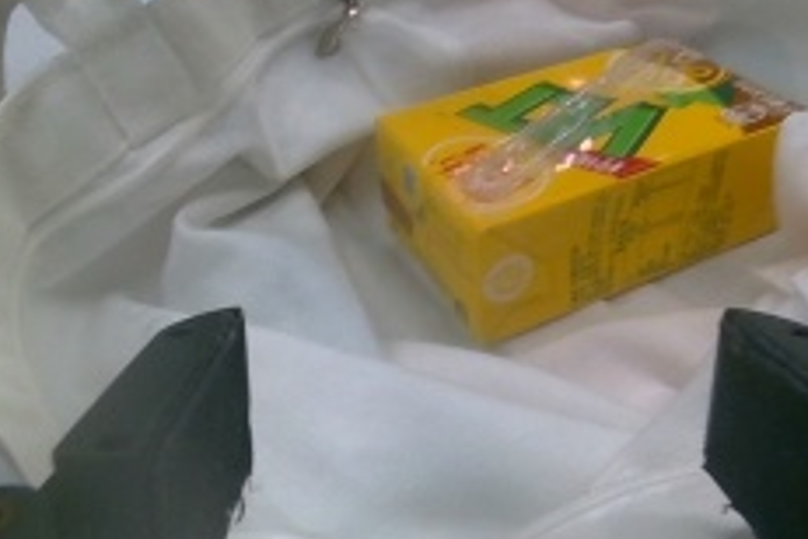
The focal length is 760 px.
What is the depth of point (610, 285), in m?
0.21
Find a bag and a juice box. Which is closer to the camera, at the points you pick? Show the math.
Bag: at (480, 495), depth ≈ 16.0 cm
Juice box: at (631, 131), depth ≈ 20.6 cm
Depths: 16.0 < 20.6
Closer: bag
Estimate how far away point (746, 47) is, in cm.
29.7
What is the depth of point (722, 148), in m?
0.20
